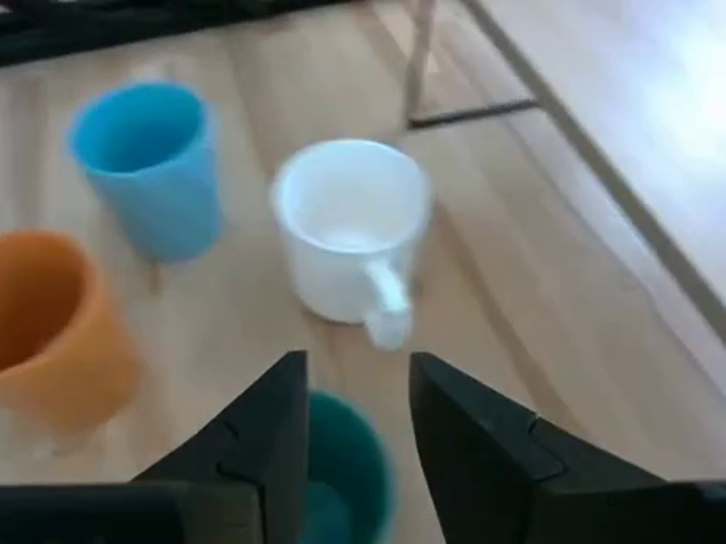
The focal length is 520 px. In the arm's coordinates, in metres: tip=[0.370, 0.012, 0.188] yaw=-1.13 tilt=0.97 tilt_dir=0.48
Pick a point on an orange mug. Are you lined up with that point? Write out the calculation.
Orange mug: at (18, 337)
Spot straight below the gripper: (365, 500)
Gap right in the image ≈ -0.197 m
Gap up in the image ≈ 0.100 m
Image right, in the arm's axes = (cos(yaw), sin(yaw)) = (cos(-1.13), sin(-1.13)) = (0.427, -0.904)
Image up, in the arm's axes = (-sin(yaw), cos(yaw)) = (0.904, 0.427)
Move = gap right × image right + gap up × image up = -0.197 × (0.427, -0.904) + 0.100 × (0.904, 0.427) = (0.006, 0.221) m
New position = tip + move = (0.370, 0.012) + (0.006, 0.221) = (0.376, 0.233) m
Distance to move = √(0.006² + 0.221²) = 0.221 m
Lined up (within 0.02 m)? 0.221 ≥ 0.02, so no
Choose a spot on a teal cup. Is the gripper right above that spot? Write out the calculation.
Teal cup: at (348, 487)
Spot straight below the gripper: (365, 500)
Gap right in the image ≈ -0.007 m
Gap up in the image ≈ 0.013 m
Image right, in the arm's axes = (cos(yaw), sin(yaw)) = (cos(-1.13), sin(-1.13)) = (0.427, -0.904)
Image up, in the arm's axes = (-sin(yaw), cos(yaw)) = (0.904, 0.427)
Move = gap right × image right + gap up × image up = -0.007 × (0.427, -0.904) + 0.013 × (0.904, 0.427) = (0.009, 0.012) m
New position = tip + move = (0.370, 0.012) + (0.009, 0.012) = (0.379, 0.024) m
Distance to move = √(0.009² + 0.012²) = 0.015 m
Lined up (within 0.02 m)? 0.015 < 0.02, so yes
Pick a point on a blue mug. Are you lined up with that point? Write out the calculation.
Blue mug: at (142, 145)
Spot straight below the gripper: (365, 500)
Gap right in the image ≈ -0.145 m
Gap up in the image ≈ 0.241 m
Image right, in the arm's axes = (cos(yaw), sin(yaw)) = (cos(-1.13), sin(-1.13)) = (0.427, -0.904)
Image up, in the arm's axes = (-sin(yaw), cos(yaw)) = (0.904, 0.427)
Move = gap right × image right + gap up × image up = -0.145 × (0.427, -0.904) + 0.241 × (0.904, 0.427) = (0.156, 0.234) m
New position = tip + move = (0.370, 0.012) + (0.156, 0.234) = (0.526, 0.246) m
Distance to move = √(0.156² + 0.234²) = 0.281 m
Lined up (within 0.02 m)? 0.281 ≥ 0.02, so no
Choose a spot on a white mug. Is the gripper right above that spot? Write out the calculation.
White mug: at (351, 190)
Spot straight below the gripper: (365, 500)
Gap right in the image ≈ -0.001 m
Gap up in the image ≈ 0.186 m
Image right, in the arm's axes = (cos(yaw), sin(yaw)) = (cos(-1.13), sin(-1.13)) = (0.427, -0.904)
Image up, in the arm's axes = (-sin(yaw), cos(yaw)) = (0.904, 0.427)
Move = gap right × image right + gap up × image up = -0.001 × (0.427, -0.904) + 0.186 × (0.904, 0.427) = (0.168, 0.080) m
New position = tip + move = (0.370, 0.012) + (0.168, 0.080) = (0.538, 0.092) m
Distance to move = √(0.168² + 0.080²) = 0.186 m
Lined up (within 0.02 m)? 0.186 ≥ 0.02, so no
